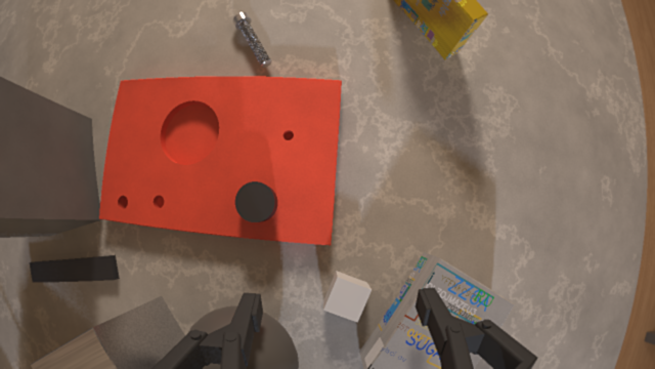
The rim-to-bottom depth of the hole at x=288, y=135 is 0.005 m.
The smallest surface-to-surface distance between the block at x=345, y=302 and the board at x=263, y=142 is 0.017 m.
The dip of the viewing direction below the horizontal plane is 84 deg.
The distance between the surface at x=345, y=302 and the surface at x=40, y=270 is 0.248 m.
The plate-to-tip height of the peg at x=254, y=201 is 0.012 m.
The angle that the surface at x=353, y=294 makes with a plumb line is 90 deg.
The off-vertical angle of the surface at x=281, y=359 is 28 deg.
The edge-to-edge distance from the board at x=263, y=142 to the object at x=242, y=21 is 0.009 m.
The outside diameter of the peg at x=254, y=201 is 0.023 m.
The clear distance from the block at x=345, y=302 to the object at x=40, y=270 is 0.148 m.
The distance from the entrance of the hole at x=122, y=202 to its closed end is 0.008 m.
